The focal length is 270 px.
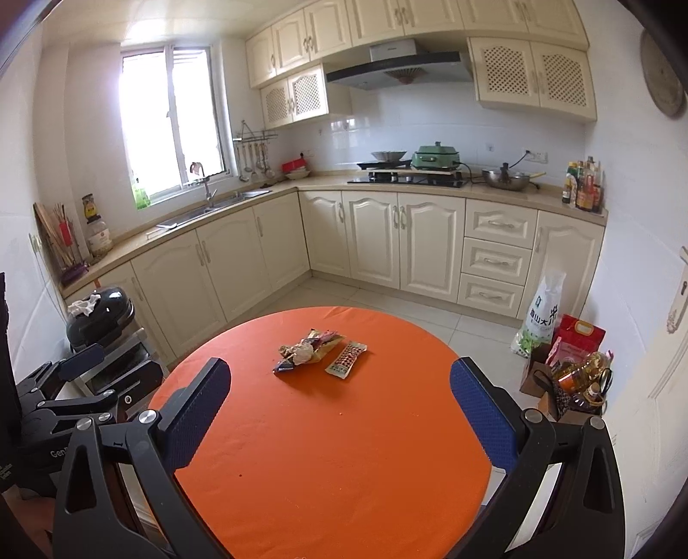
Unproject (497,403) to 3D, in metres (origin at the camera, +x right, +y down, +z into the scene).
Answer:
(0.055, 0.041, 0.073)

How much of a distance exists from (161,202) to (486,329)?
88.43 inches

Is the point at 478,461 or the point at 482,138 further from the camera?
the point at 482,138

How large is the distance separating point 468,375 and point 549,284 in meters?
1.168

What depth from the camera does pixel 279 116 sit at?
1.865 m

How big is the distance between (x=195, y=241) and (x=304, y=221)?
83.0 centimetres

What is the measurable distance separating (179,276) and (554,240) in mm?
1926

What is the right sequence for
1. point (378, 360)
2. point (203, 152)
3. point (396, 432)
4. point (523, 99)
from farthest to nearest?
point (203, 152) → point (523, 99) → point (378, 360) → point (396, 432)

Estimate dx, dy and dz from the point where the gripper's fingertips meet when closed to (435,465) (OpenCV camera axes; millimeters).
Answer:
(114, 176, 114)

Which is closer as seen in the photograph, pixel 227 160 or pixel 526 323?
pixel 526 323

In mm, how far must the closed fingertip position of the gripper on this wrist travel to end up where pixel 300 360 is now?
283

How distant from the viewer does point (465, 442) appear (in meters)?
0.259

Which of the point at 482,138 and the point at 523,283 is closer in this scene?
the point at 523,283

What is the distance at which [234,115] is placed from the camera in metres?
1.734

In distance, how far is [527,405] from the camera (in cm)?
86.5

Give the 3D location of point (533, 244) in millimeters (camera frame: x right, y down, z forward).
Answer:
(966, -192, 1039)

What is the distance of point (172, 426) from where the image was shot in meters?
0.065

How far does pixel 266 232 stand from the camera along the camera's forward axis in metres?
1.660

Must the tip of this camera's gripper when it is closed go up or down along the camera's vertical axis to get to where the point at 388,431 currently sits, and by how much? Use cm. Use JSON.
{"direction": "down", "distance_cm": 15.3}

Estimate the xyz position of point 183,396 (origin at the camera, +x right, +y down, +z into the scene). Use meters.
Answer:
(-0.058, 0.042, 0.081)

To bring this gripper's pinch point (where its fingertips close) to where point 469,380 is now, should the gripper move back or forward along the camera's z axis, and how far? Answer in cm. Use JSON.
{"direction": "back", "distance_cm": 3.9}

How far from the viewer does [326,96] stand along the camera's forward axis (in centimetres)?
156.2

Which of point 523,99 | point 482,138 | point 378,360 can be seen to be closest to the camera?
point 378,360

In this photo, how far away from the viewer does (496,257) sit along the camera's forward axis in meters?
1.198

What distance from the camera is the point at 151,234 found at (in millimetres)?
1214

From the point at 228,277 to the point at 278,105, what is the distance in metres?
1.488

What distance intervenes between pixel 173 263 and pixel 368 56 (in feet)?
5.889
